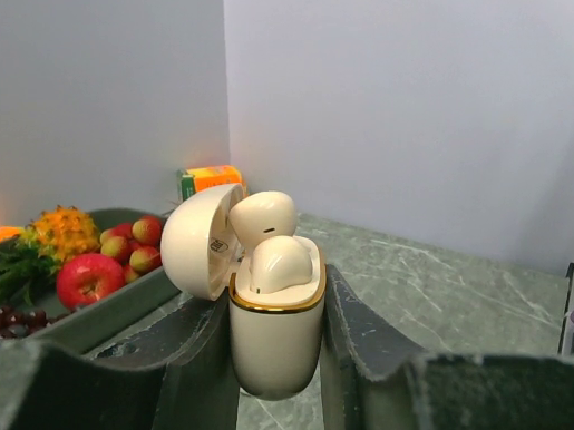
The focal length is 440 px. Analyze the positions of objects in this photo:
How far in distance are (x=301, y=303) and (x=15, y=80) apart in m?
0.721

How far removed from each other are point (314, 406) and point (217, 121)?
70.2 centimetres

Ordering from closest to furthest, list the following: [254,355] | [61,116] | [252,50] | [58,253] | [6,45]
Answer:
[254,355]
[58,253]
[6,45]
[61,116]
[252,50]

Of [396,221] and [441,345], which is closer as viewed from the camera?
[441,345]

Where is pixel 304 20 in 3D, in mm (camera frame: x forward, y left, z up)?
(806, -33, 358)

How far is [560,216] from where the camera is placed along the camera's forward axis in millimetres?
655

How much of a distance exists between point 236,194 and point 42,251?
0.551 metres

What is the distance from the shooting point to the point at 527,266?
704 millimetres

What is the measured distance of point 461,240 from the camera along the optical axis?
0.756m

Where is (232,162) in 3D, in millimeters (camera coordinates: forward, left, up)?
(1024, 126, 123)

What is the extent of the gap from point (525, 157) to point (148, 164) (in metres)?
0.674

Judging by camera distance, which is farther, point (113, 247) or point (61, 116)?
point (61, 116)

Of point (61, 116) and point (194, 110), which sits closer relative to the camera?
point (61, 116)

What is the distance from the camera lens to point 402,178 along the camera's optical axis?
0.786 metres

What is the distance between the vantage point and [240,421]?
1.320 feet

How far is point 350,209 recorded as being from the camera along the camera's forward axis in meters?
0.871

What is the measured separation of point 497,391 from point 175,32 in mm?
907

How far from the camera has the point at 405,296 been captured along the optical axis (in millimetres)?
595

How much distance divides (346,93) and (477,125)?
24.1 centimetres

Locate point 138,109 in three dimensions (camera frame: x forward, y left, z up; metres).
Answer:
(0.821, 0.275, 0.195)

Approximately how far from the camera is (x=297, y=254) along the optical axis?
101mm

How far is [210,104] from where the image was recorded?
0.944 meters

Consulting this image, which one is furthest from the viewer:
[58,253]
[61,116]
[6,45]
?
[61,116]
